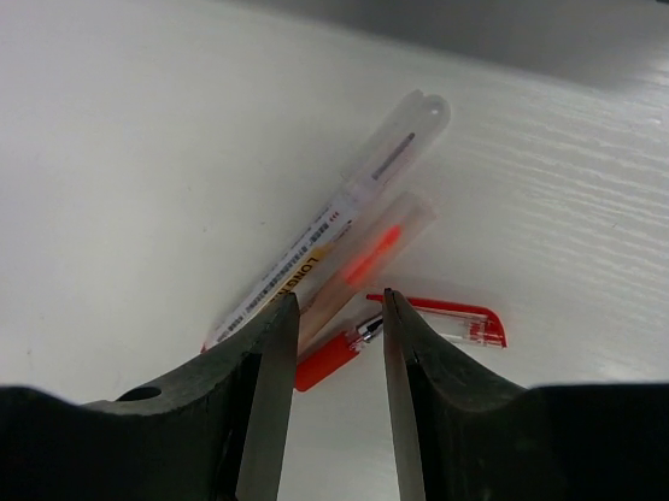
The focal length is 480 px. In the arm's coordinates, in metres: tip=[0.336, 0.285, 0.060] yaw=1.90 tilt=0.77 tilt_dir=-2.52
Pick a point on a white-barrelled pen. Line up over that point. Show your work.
White-barrelled pen: at (354, 206)
Where the gripper would land: (362, 282)
Offset right in the image ≈ -0.002 m
Offset up in the image ≈ 0.028 m
Image right, in the arm's axes = (cos(yaw), sin(yaw)) = (cos(1.90), sin(1.90)) = (-0.323, 0.946)
Image up, in the arm's axes = (-sin(yaw), cos(yaw)) = (-0.946, -0.323)
Move = offset right * image right + offset up * image up = -0.002 * (-0.323, 0.946) + 0.028 * (-0.946, -0.323) = (-0.026, -0.011) m
New position = tip + move = (0.336, 0.285) + (-0.026, -0.011) = (0.310, 0.274) m
Length of the move = sqrt((-0.026)^2 + (-0.011)^2) = 0.028 m
Lined up to begin with (within 0.02 m)? 0.028 >= 0.02, so no
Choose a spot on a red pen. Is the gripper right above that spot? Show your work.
Red pen: at (445, 323)
Where the gripper would land: (362, 282)
Offset right in the image ≈ 0.030 m
Offset up in the image ≈ -0.014 m
Image right, in the arm's axes = (cos(yaw), sin(yaw)) = (cos(1.90), sin(1.90)) = (-0.323, 0.946)
Image up, in the arm's axes = (-sin(yaw), cos(yaw)) = (-0.946, -0.323)
Move = offset right * image right + offset up * image up = 0.030 * (-0.323, 0.946) + (-0.014) * (-0.946, -0.323) = (0.004, 0.033) m
New position = tip + move = (0.336, 0.285) + (0.004, 0.033) = (0.340, 0.318) m
Length of the move = sqrt(0.004^2 + 0.033^2) = 0.033 m
Lined up (within 0.02 m)? 0.033 >= 0.02, so no
